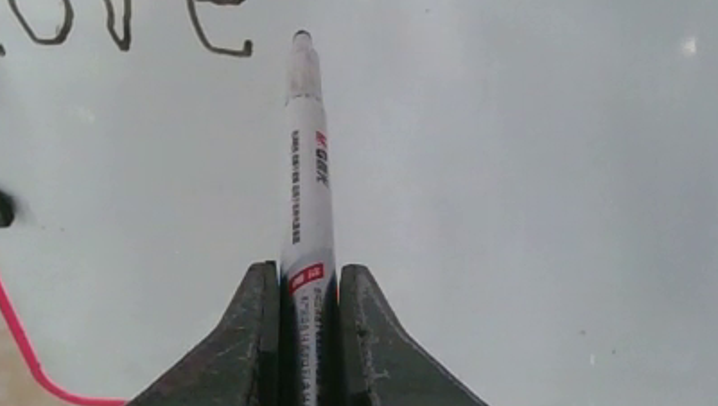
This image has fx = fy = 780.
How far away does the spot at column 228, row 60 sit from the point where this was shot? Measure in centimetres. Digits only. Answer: 26.5
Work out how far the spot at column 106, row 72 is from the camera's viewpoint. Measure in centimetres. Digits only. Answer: 27.2
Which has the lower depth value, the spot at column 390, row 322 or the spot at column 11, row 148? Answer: spot at column 390, row 322
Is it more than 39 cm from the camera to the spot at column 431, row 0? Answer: nope
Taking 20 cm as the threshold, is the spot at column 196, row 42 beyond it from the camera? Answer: yep
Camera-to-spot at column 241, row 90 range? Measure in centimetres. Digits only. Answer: 27.4
